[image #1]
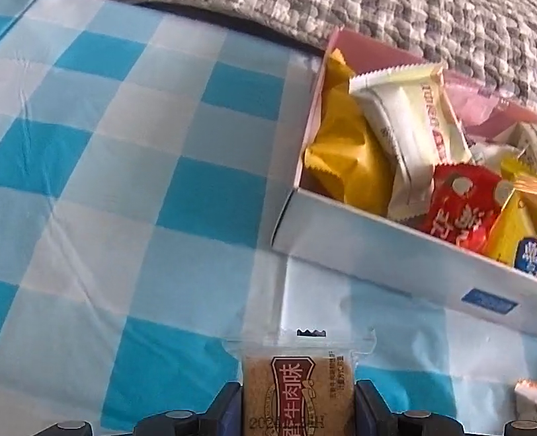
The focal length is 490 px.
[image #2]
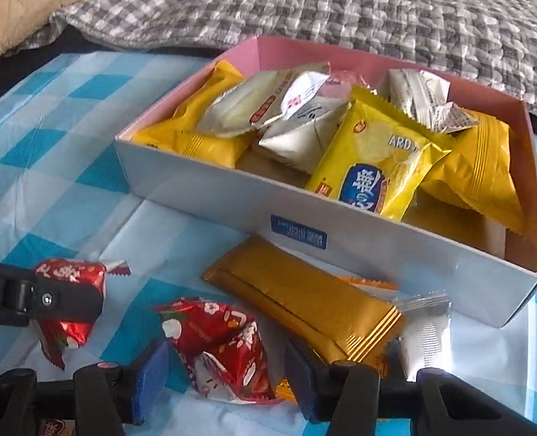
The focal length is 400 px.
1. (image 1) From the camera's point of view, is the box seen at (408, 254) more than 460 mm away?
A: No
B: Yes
A
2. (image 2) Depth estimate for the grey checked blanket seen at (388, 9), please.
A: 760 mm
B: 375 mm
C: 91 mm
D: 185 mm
B
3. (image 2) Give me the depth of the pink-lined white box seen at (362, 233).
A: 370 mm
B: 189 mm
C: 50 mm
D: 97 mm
B
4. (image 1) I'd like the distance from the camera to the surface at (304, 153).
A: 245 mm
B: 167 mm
A
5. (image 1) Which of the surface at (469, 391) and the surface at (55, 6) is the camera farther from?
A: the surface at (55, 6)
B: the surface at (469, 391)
A
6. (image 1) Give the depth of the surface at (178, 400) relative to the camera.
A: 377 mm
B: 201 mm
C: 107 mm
B
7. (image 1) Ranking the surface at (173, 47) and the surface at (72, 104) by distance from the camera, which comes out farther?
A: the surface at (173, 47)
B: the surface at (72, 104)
A
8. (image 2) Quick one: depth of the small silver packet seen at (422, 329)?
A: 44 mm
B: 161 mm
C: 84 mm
B
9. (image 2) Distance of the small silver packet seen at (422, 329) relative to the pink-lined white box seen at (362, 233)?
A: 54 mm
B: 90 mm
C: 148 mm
A
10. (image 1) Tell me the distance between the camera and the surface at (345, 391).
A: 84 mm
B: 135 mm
B
